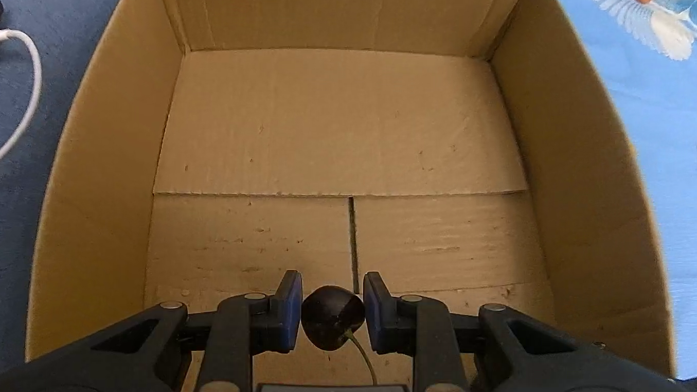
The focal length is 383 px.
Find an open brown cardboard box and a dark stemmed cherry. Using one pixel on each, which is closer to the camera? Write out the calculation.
Open brown cardboard box: pixel (345, 133), depth ~ 26.3 cm
Dark stemmed cherry: pixel (331, 318), depth ~ 13.1 cm
Depths: 13.1 < 26.3
Closer to the camera: dark stemmed cherry
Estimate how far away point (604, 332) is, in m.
0.16
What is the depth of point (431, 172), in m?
0.25
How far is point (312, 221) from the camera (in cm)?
23.9
